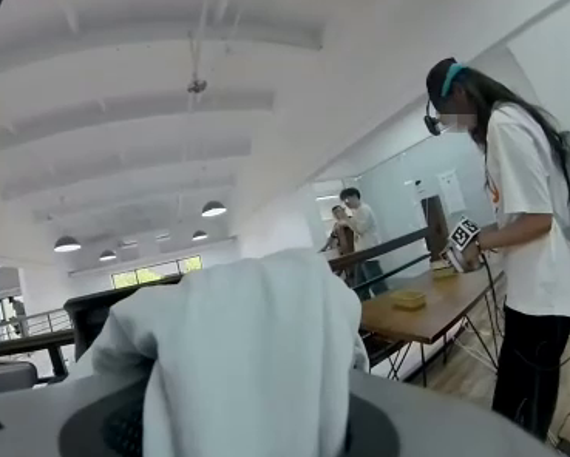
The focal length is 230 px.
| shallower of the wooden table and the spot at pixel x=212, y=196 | wooden table |
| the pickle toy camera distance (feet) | pickle toy not visible |
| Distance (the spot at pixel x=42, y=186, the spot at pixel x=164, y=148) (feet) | 9 |
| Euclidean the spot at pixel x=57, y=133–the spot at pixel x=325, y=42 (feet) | 13 |
